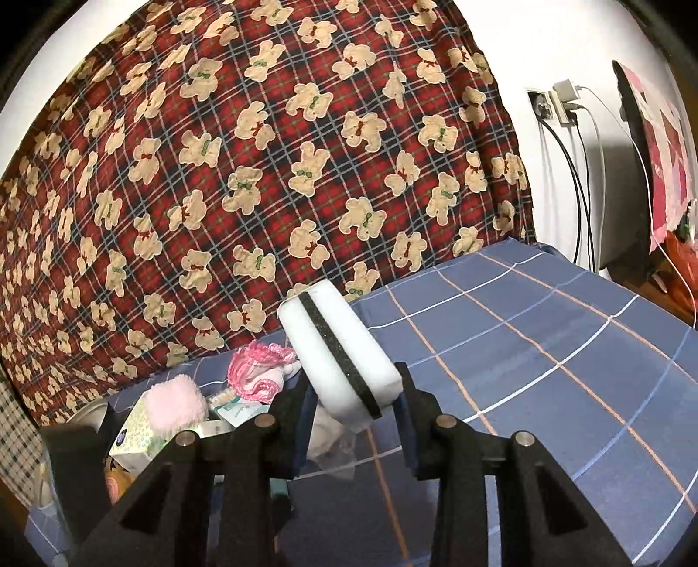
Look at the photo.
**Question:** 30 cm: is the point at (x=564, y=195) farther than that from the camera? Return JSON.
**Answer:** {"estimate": true}

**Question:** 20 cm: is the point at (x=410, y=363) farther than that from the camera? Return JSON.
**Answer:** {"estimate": true}

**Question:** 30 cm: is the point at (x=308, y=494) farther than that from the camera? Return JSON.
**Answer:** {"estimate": false}

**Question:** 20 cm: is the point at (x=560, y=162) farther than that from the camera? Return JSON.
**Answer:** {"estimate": true}

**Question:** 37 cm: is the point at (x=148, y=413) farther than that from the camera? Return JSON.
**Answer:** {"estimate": false}

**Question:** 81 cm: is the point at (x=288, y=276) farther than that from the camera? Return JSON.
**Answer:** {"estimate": false}

